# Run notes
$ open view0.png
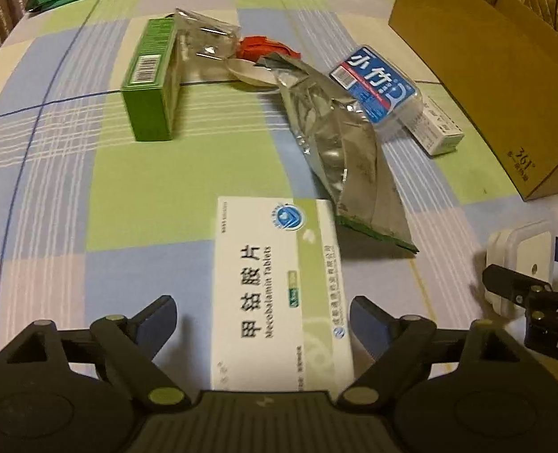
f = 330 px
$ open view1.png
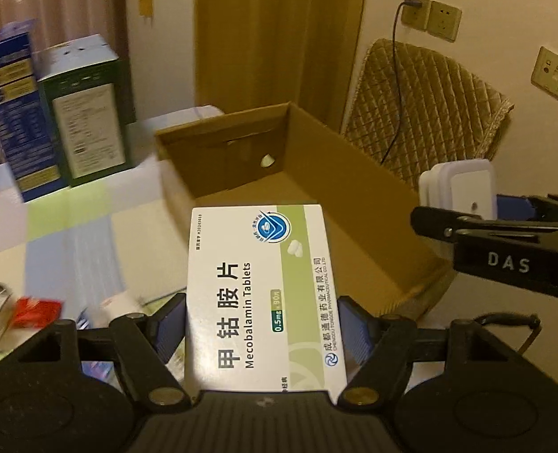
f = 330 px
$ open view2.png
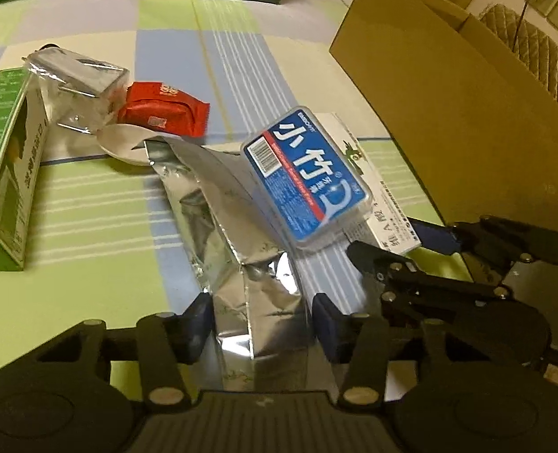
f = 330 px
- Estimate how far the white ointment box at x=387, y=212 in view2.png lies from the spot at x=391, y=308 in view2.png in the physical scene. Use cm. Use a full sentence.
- The distance separating the spot at x=391, y=308 in view2.png and the white ointment box at x=387, y=212 in view2.png is roughly 8.6 cm.
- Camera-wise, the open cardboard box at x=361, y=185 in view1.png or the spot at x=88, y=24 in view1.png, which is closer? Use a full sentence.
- Between the open cardboard box at x=361, y=185 in view1.png and the spot at x=88, y=24 in view1.png, the one more in the foreground is the open cardboard box at x=361, y=185 in view1.png.
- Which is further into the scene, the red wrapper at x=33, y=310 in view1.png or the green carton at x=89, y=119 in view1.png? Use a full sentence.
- Seen from the camera, of the red wrapper at x=33, y=310 in view1.png and the green carton at x=89, y=119 in view1.png the further one is the green carton.
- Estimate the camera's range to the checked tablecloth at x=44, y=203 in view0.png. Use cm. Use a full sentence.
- Looking through the camera, the checked tablecloth at x=44, y=203 in view0.png is about 20.7 cm away.
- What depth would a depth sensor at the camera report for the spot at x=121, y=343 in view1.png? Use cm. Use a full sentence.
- The camera is separated from the spot at x=121, y=343 in view1.png by 7.9 cm.
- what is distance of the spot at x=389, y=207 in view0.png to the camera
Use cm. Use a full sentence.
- The distance between the lens and the spot at x=389, y=207 in view0.png is 20.4 cm.
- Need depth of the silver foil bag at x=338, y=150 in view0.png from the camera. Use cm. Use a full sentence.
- The estimated depth of the silver foil bag at x=338, y=150 in view0.png from the camera is 19.2 cm.
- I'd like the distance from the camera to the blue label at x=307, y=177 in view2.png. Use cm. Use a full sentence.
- Along the camera's viewing axis, the blue label at x=307, y=177 in view2.png is 19.9 cm out.
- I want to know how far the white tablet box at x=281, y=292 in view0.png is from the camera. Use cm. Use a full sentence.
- Seen from the camera, the white tablet box at x=281, y=292 in view0.png lies at a depth of 17.5 cm.
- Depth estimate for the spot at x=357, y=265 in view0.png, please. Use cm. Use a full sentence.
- The scene depth at the spot at x=357, y=265 in view0.png is 21.8 cm.
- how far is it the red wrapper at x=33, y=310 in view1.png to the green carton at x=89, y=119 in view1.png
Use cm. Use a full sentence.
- The red wrapper at x=33, y=310 in view1.png and the green carton at x=89, y=119 in view1.png are 30.0 cm apart.
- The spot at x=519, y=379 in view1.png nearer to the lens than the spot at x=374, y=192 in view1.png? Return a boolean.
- true
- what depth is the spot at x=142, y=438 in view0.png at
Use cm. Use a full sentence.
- The camera is separated from the spot at x=142, y=438 in view0.png by 4.7 cm.
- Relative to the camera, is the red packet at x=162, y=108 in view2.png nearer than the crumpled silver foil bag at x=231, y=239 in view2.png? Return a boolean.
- false
